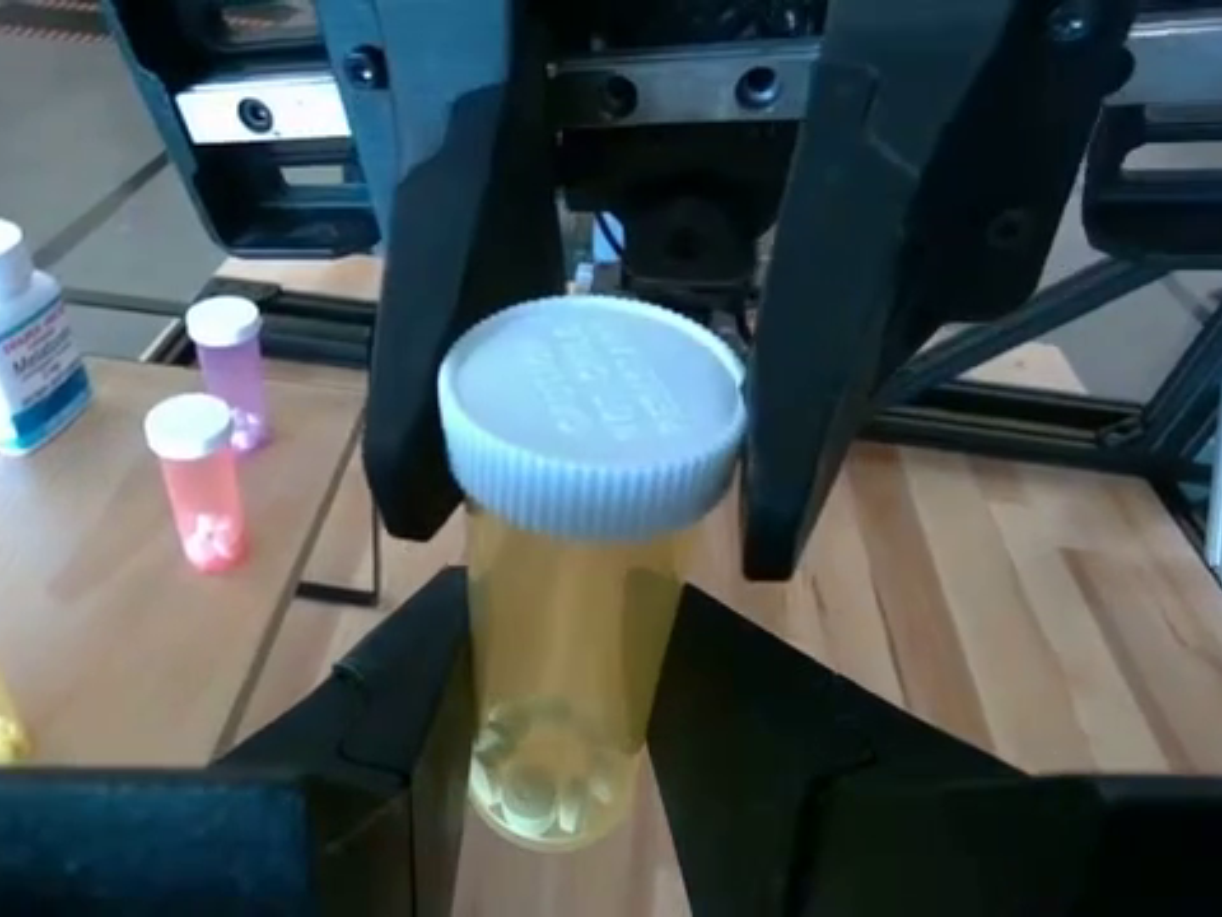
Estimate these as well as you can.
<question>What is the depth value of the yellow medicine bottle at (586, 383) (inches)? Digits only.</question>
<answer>2.9</answer>
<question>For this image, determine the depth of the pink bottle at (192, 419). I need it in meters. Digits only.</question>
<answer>0.265</answer>
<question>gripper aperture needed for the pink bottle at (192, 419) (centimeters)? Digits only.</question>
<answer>2.3</answer>
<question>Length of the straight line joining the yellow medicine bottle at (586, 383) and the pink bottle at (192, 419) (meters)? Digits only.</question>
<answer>0.219</answer>
